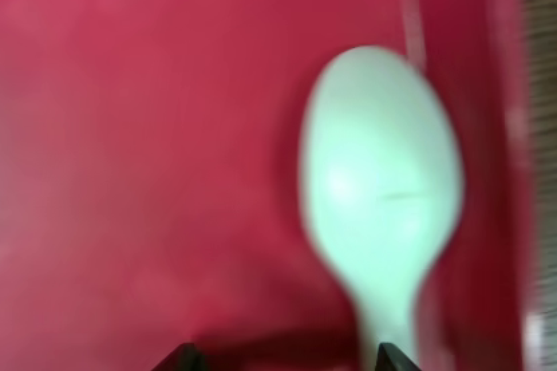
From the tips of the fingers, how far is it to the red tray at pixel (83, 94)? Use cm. 7.1 cm
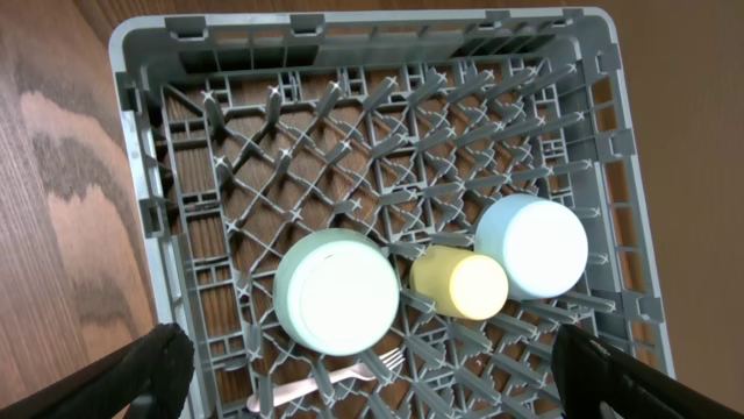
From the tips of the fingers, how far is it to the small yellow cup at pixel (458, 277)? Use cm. 25.1 cm
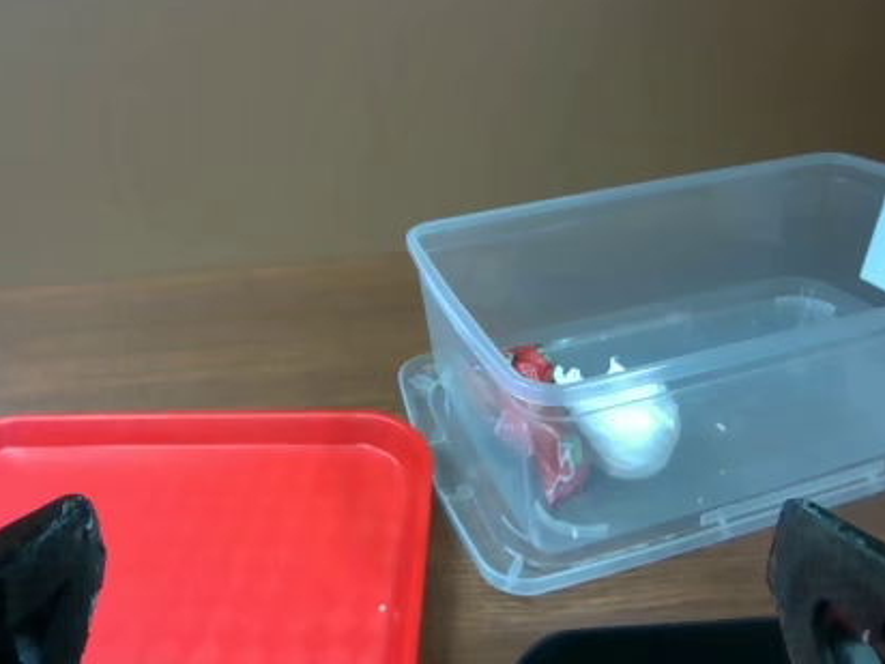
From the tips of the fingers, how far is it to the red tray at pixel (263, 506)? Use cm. 28.5 cm
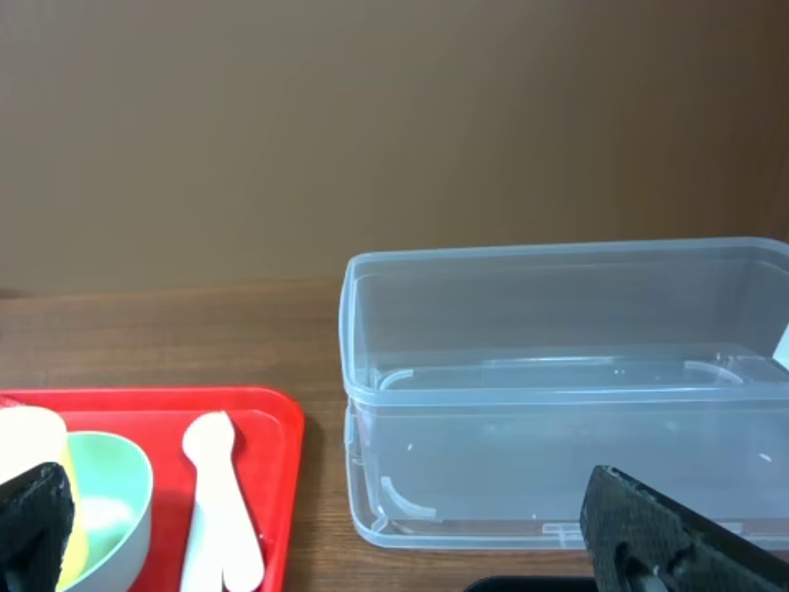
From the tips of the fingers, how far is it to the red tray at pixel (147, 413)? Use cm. 35.2 cm
